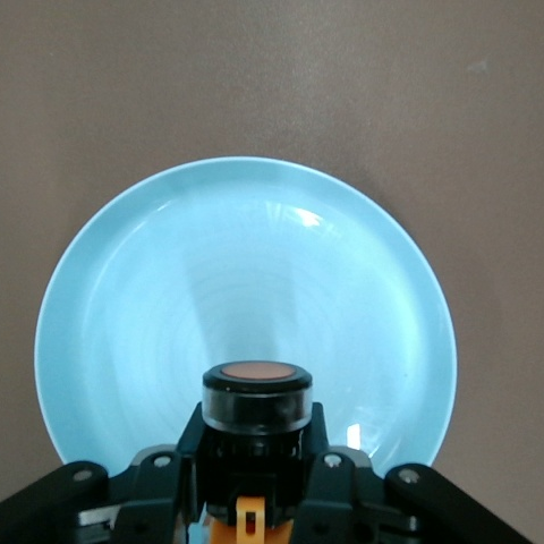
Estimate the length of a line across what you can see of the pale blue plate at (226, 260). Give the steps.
Actual size ≈ 17.8 cm
Edge pixels: (40, 315), (449, 315)
Size in the image = 449 - 40 = 409 px
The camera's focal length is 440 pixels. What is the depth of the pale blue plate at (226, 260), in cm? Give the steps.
Distance = focal length · actual size / size in the image = 440 · 17.8 / 409 = 19.1 cm
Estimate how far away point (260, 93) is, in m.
0.199
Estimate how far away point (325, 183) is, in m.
0.188
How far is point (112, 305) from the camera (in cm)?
20.4
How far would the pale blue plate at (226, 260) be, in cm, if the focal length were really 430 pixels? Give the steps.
Distance = focal length · actual size / size in the image = 430 · 17.8 / 409 = 18.7 cm
